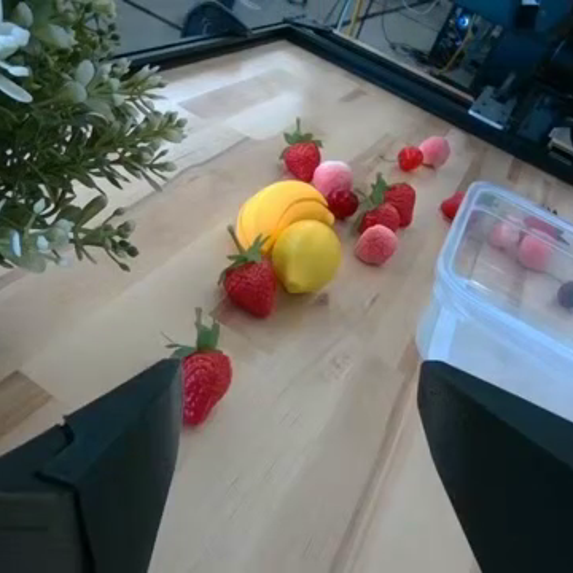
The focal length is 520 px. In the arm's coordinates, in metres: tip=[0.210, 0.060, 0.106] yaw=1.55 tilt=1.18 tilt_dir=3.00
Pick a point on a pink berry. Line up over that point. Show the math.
Pink berry: at (376, 241)
Spot straight below the gripper: (197, 568)
Gap right in the image ≈ 0.102 m
Gap up in the image ≈ 0.209 m
Image right, in the arm's axes = (cos(yaw), sin(yaw)) = (cos(1.55), sin(1.55)) = (0.021, 1.000)
Image up, in the arm's axes = (-sin(yaw), cos(yaw)) = (-1.000, 0.021)
Move = gap right * image right + gap up * image up = 0.102 * (0.021, 1.000) + 0.209 * (-1.000, 0.021) = (-0.207, 0.106) m
Target = tip + move = (0.210, 0.060) + (-0.207, 0.106) = (0.003, 0.166) m
Length of the move = sqrt((-0.207)^2 + 0.106^2) = 0.233 m
Lined up before moving (within 0.02 m)? 0.233 >= 0.02, so no
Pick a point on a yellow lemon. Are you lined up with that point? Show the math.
Yellow lemon: at (303, 269)
Spot straight below the gripper: (197, 568)
Gap right in the image ≈ 0.048 m
Gap up in the image ≈ 0.166 m
Image right, in the arm's axes = (cos(yaw), sin(yaw)) = (cos(1.55), sin(1.55)) = (0.021, 1.000)
Image up, in the arm's axes = (-sin(yaw), cos(yaw)) = (-1.000, 0.021)
Move = gap right * image right + gap up * image up = 0.048 * (0.021, 1.000) + 0.166 * (-1.000, 0.021) = (-0.165, 0.051) m
Target = tip + move = (0.210, 0.060) + (-0.165, 0.051) = (0.045, 0.111) m
Length of the move = sqrt((-0.165)^2 + 0.051^2) = 0.173 m
Lined up (within 0.02 m)? 0.173 >= 0.02, so no
